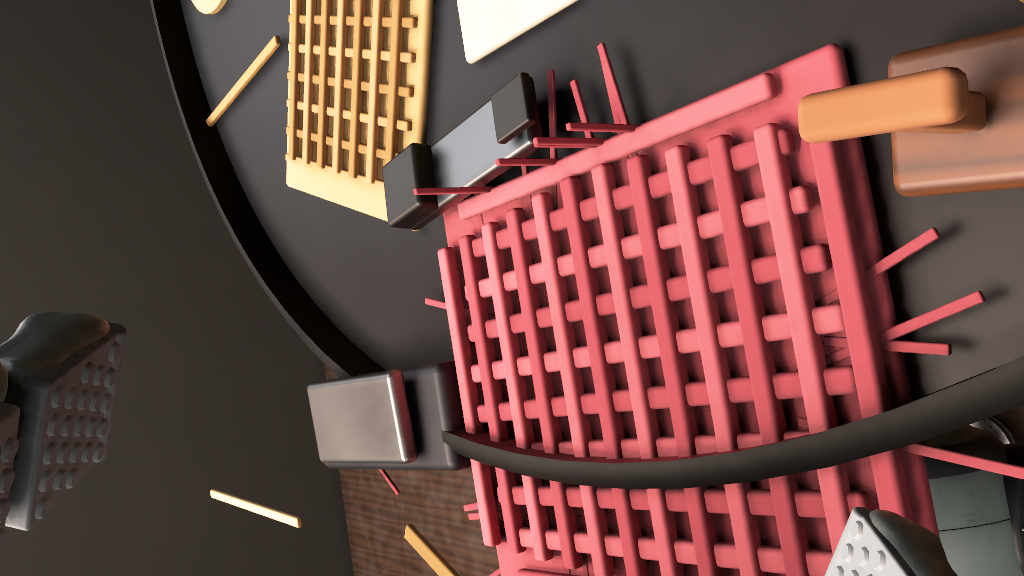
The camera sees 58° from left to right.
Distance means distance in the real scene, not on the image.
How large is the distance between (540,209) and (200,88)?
0.66 meters

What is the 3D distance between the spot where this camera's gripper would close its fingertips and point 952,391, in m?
0.28

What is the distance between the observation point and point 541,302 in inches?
23.76

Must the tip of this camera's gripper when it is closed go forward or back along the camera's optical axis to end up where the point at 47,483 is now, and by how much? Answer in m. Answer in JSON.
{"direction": "back", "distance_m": 0.024}

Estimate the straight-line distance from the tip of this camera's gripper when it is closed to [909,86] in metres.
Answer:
0.23

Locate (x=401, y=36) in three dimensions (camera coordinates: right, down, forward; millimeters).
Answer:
(-84, -192, 705)

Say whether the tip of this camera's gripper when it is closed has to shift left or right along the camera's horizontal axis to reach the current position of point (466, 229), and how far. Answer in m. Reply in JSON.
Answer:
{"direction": "left", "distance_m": 0.028}

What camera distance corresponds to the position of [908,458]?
16.11 inches

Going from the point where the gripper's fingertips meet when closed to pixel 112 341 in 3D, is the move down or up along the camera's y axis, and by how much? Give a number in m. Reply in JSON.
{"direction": "up", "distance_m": 0.023}

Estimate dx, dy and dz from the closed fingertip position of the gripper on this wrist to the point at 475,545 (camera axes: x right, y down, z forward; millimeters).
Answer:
(-77, 546, 1916)

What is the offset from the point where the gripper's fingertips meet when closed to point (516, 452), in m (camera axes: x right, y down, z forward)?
(0.007, 0.077, 0.457)

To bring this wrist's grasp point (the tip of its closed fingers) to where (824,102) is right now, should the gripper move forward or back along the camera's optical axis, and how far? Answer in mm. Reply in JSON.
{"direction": "forward", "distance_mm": 181}

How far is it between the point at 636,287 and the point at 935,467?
29.3 cm

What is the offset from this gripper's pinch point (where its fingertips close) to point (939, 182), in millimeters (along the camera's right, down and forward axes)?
(176, -73, 223)

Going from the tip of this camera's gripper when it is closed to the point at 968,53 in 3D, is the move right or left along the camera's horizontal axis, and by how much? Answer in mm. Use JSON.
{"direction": "right", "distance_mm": 181}

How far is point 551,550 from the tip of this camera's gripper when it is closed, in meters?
0.48

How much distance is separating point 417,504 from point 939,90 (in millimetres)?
2076

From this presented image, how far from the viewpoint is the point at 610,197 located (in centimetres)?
53.0

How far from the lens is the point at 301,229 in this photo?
35.60 inches

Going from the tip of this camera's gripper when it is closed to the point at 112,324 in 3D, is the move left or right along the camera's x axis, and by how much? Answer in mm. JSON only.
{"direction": "left", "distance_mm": 55}
